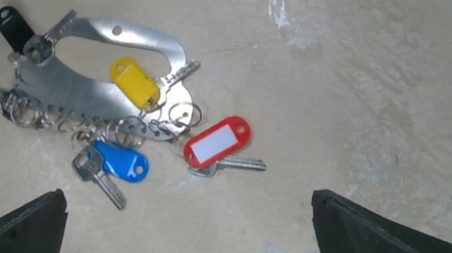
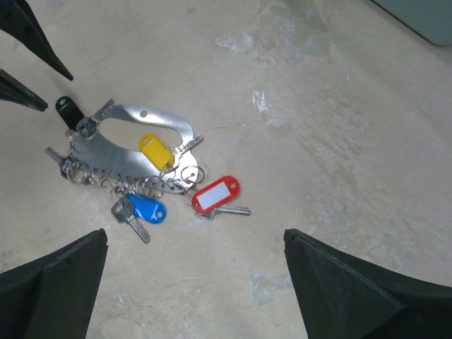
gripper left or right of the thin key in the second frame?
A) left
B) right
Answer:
B)
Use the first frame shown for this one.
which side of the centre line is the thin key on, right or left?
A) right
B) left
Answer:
B)
